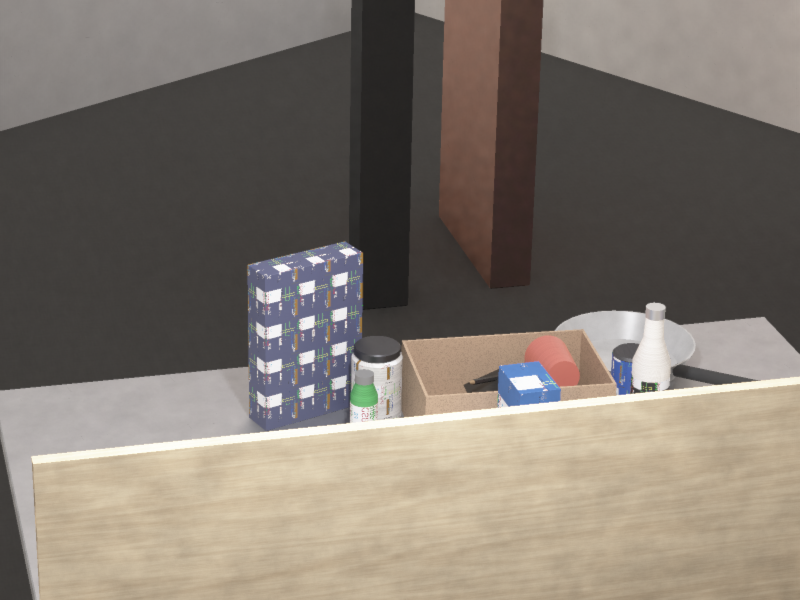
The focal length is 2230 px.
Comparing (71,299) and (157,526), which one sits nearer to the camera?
(157,526)

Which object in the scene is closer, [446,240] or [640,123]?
[446,240]

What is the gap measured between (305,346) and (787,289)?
2.62 meters

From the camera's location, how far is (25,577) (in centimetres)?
449.1

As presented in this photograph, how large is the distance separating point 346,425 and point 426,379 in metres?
0.77

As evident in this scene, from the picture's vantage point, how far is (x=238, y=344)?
5488 millimetres

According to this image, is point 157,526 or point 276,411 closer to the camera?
point 157,526

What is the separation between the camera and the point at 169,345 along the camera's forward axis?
547.5 cm

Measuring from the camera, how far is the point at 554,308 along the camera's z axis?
18.751ft

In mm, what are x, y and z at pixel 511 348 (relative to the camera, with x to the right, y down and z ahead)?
(180, 78, 3598)

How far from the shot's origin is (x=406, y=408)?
355.6 cm

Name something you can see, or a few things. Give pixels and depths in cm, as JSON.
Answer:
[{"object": "jar", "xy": [384, 371], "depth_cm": 350.3}, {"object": "cup", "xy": [554, 359], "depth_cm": 347.6}]

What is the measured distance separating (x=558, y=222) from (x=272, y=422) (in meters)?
2.82

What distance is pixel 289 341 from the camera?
11.440ft

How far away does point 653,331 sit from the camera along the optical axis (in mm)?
3432

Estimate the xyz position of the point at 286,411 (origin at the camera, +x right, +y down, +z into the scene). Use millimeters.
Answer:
(-180, 177, 3535)

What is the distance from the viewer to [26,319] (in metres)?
5.59

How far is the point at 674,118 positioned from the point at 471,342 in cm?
359.1
